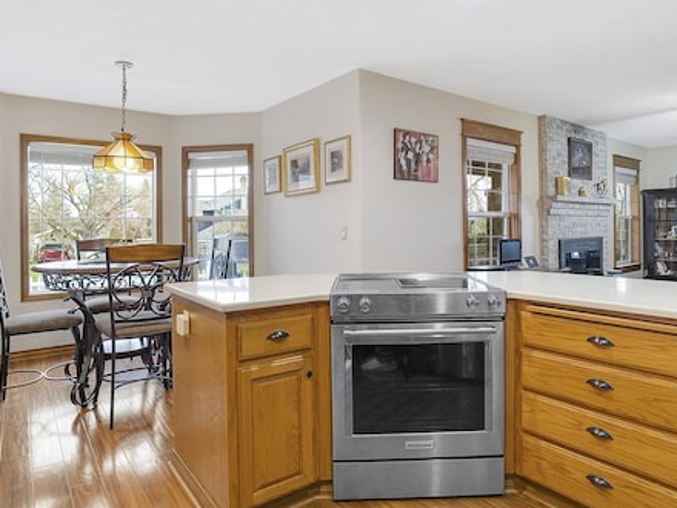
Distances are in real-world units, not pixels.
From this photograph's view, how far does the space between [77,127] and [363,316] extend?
429 centimetres

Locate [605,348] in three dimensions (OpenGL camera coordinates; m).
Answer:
(1.01, -0.36, -1.74)

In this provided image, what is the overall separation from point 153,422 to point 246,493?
1.37 m

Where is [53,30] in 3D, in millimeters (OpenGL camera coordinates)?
(-1798, 1428, -3083)

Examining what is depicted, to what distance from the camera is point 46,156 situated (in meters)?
4.88

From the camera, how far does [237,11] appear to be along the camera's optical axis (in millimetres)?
2780

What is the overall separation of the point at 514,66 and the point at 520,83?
0.53 m

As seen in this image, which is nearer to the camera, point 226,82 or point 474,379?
point 474,379

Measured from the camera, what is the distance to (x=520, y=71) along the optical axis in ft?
12.4

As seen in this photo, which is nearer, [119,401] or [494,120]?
[119,401]

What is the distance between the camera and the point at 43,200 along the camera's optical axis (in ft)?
16.2

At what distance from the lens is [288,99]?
475 centimetres

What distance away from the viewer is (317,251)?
441 cm

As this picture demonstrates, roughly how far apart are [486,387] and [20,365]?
13.9ft

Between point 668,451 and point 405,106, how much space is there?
10.5 feet

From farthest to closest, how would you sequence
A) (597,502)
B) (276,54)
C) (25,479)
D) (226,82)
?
(226,82) > (276,54) > (25,479) > (597,502)

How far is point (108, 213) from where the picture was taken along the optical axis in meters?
5.23

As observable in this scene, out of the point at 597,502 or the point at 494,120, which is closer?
the point at 597,502

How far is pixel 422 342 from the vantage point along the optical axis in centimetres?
201

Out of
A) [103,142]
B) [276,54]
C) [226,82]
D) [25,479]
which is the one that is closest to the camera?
[25,479]

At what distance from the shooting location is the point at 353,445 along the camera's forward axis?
2.10 m

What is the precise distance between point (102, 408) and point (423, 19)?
3289 millimetres

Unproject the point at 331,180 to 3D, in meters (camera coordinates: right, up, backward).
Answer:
(-0.05, 0.65, -4.13)
